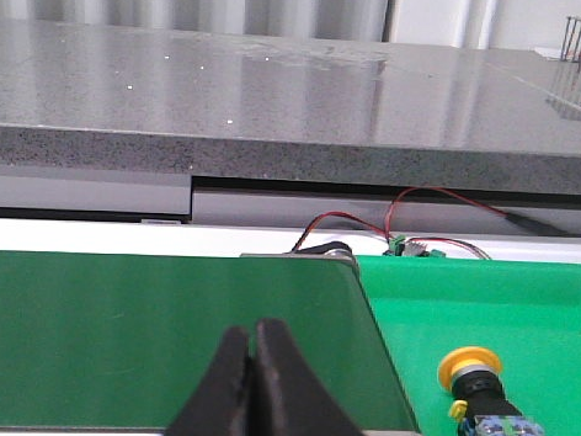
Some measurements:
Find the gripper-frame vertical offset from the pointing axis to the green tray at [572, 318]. Go 0.158 meters down.
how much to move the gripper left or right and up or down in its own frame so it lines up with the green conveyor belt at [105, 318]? It's 0.076 meters left and 0.092 meters down.
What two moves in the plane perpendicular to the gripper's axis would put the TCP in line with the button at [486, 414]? You'd move 0.121 meters right and 0.141 meters down.
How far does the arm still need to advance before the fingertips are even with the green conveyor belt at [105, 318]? Approx. 0.174 meters.
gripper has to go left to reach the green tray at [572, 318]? No.
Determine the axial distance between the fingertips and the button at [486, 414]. The button at [486, 414]: 0.157 meters.
